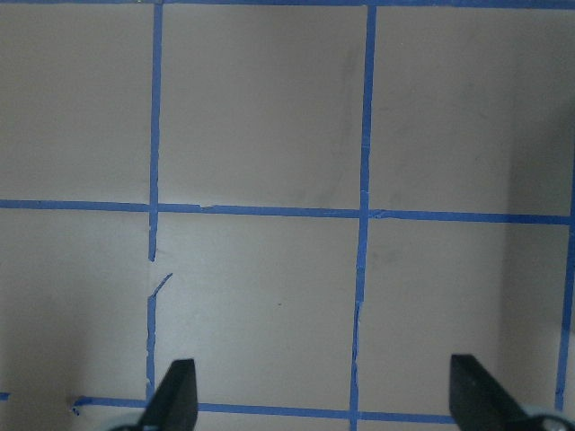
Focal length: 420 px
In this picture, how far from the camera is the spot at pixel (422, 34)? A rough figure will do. About 47 cm from the camera.
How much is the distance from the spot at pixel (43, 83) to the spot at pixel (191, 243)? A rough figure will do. Around 26 cm, point to point.
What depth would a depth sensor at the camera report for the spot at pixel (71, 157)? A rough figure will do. Approximately 49 cm.
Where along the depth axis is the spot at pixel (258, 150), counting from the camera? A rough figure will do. I'd estimate 48 cm.
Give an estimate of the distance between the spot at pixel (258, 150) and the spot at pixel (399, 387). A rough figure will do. They're about 33 cm apart.
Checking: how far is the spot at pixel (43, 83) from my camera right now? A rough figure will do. The spot at pixel (43, 83) sits about 49 cm away.
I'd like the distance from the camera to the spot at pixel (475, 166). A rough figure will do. Maybe 47 cm.
